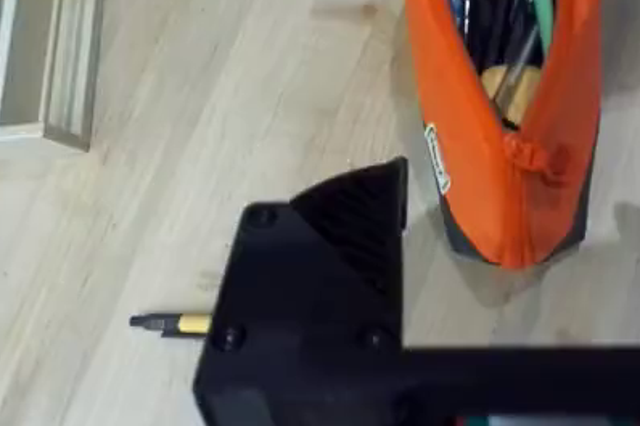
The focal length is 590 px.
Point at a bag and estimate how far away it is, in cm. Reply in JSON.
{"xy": [513, 172], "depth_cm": 26.3}
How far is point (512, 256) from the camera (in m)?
0.284
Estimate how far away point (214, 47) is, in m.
0.413
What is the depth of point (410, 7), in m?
0.297
